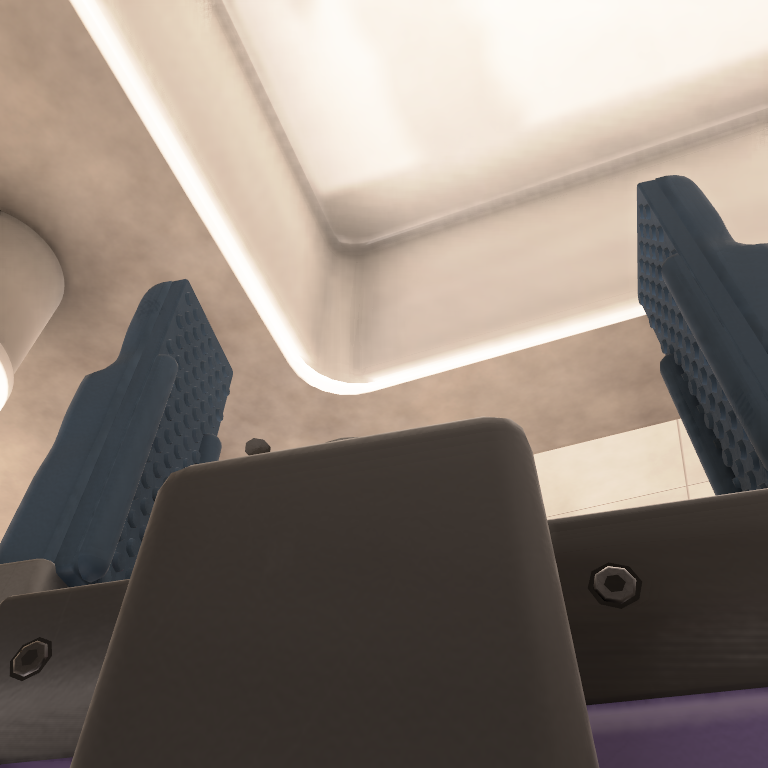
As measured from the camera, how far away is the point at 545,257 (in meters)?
0.36

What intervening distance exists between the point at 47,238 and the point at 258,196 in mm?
187

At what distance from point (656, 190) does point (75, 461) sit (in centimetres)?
11.5

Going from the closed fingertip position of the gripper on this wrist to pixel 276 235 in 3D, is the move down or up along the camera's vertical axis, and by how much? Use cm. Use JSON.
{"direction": "up", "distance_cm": 4.9}

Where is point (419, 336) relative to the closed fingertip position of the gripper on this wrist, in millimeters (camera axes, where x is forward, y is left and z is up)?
(196, -11, 2)

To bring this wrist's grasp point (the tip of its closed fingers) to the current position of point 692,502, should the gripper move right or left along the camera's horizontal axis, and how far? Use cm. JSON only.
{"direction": "right", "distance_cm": 2.4}

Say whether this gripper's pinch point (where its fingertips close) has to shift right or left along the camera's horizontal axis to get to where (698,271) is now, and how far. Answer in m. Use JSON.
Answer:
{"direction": "right", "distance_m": 0.044}

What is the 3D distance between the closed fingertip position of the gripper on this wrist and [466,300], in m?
0.21

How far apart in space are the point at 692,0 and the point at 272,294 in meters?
0.25

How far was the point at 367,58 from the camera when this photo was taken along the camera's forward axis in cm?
36.2

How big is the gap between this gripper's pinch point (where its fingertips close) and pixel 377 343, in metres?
0.20

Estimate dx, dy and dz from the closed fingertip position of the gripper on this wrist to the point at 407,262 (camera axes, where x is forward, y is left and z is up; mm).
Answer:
(251, -7, 48)

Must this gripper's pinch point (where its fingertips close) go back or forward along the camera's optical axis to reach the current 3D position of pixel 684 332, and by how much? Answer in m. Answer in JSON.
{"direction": "back", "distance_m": 0.032}

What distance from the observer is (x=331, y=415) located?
0.54 meters

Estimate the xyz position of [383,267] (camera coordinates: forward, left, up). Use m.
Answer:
(0.413, 0.000, 0.068)

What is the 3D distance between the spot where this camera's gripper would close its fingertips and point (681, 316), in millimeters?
56

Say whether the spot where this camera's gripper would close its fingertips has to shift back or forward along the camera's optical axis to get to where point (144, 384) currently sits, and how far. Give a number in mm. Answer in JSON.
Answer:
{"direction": "back", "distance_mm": 28}

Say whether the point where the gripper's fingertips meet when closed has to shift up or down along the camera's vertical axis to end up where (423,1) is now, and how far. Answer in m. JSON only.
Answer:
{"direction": "up", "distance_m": 0.164}

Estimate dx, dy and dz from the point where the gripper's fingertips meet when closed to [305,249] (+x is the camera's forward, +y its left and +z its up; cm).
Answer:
(22.1, 4.8, 5.0)

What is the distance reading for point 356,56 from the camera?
362 mm
